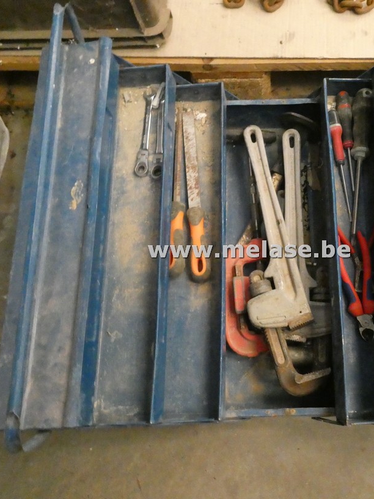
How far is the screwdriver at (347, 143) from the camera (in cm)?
78.0
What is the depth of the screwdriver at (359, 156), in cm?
76.4
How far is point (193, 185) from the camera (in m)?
0.766
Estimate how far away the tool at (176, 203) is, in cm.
78.0
